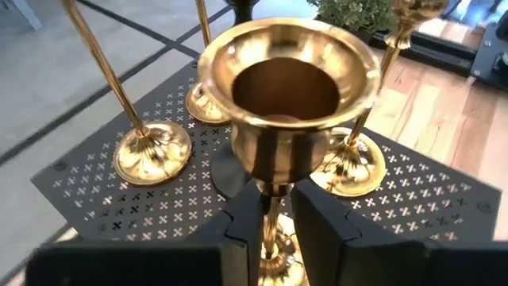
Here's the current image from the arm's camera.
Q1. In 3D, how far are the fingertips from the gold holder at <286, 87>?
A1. 44 mm.

